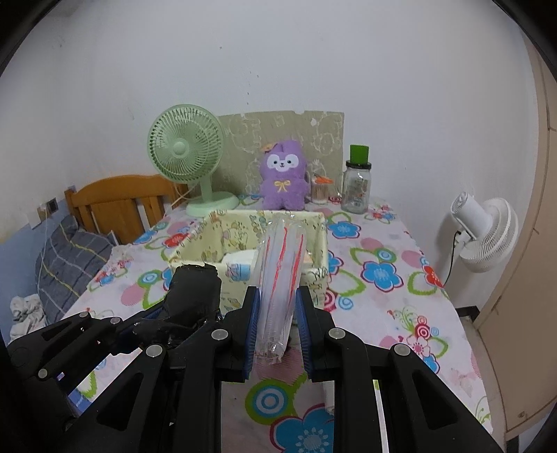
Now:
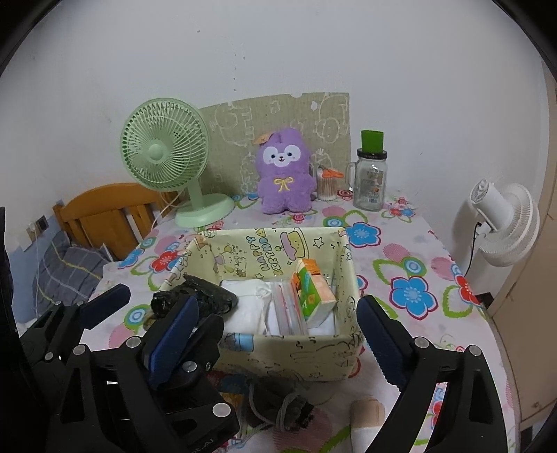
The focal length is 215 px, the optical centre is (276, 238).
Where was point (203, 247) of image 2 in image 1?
[215, 222]
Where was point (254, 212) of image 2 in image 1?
[255, 208]
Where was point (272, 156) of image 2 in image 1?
[275, 162]
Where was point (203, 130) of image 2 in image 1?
[219, 135]
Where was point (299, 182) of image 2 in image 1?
[295, 185]
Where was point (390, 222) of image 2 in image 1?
[371, 222]
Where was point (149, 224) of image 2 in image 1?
[160, 214]
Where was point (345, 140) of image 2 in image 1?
[338, 154]
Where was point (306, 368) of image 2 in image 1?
hidden
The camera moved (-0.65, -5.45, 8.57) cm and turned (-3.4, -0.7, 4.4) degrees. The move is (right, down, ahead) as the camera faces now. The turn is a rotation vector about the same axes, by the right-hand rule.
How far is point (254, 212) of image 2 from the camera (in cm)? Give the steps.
Same point in image 1: (255, 208)
Lens distortion: small
Without the rotation = (255, 208) rotated by (3.4, 0.7, -4.4) degrees = (255, 197)
Shift in y = 197 - 212 = -15 px
Pixels from centre = 197 - 238 = -41 px
Depth = (focal length * move down - pixels from centre * move ahead) / shift = (215 * (-5.45) - (-41) * 8.57) / (-15) = (-1171.75 - (-351.37)) / (-15) = -820.38 / (-15) = 54.7 cm
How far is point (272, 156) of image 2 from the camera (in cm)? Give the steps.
Same point in image 1: (275, 162)
Lens distortion: small
Without the rotation = (275, 162) rotated by (3.4, 0.7, -4.4) degrees = (271, 148)
Shift in y = 148 - 156 = -8 px, too small to triangulate
Estimated depth: about 49.0 cm
